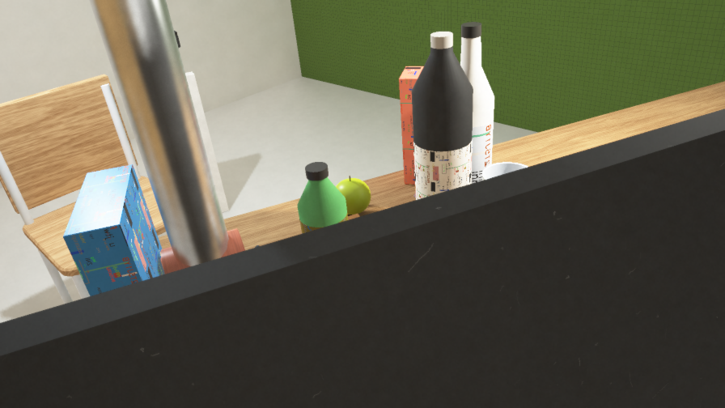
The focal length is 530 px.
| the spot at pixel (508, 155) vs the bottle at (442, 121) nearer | The bottle at (442, 121). |
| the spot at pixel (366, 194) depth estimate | 906 mm. |
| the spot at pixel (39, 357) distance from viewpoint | 191 mm. |
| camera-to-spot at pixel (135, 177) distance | 701 mm. |
